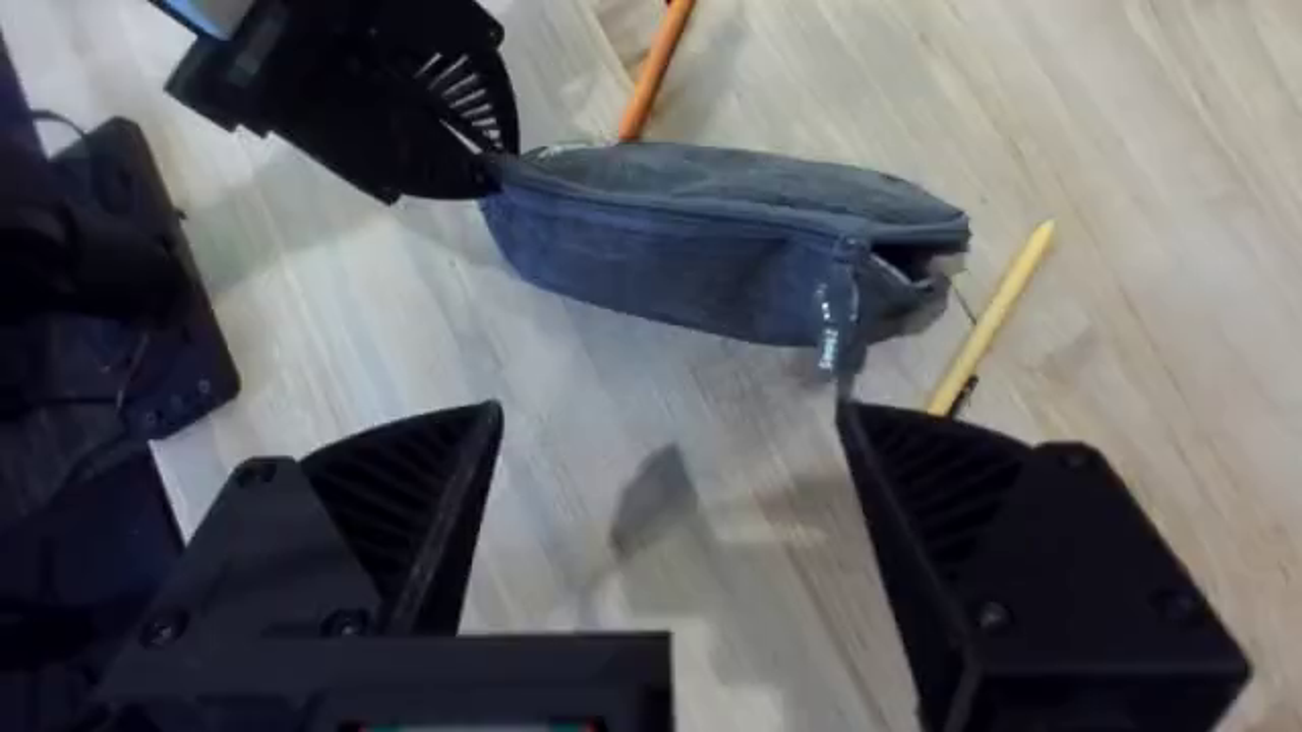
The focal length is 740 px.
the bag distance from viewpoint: 30.9 cm
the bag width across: 8.5 cm
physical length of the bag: 20.7 cm
